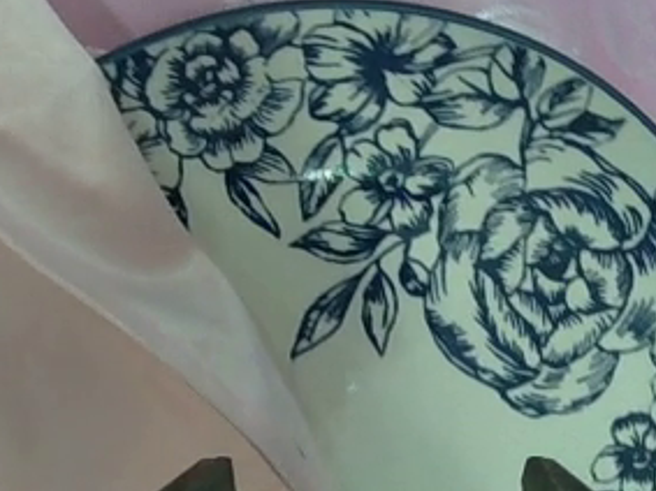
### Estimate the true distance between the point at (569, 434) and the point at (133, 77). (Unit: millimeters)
134 mm

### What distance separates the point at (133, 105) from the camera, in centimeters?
18.9 cm

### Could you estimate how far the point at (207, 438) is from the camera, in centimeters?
20.8 cm

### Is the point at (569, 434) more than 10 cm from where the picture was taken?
yes

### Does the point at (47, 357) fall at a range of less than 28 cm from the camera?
yes

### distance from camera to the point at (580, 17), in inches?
8.4 in

